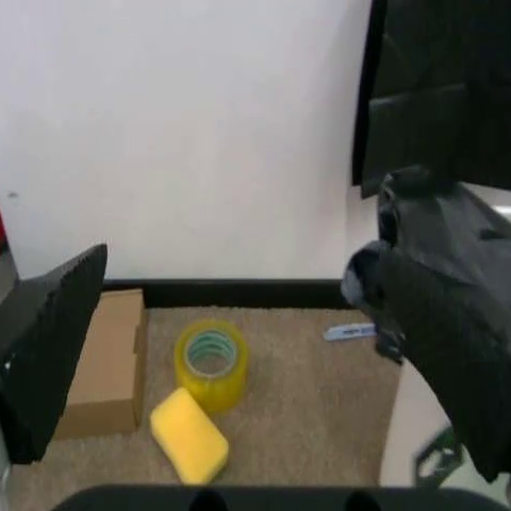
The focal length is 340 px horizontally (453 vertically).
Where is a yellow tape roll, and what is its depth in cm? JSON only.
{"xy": [216, 388], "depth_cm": 53.0}
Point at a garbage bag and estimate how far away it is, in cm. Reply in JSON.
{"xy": [466, 318], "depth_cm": 8.6}
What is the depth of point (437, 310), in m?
0.09
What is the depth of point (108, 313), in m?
0.61
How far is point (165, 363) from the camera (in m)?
0.61
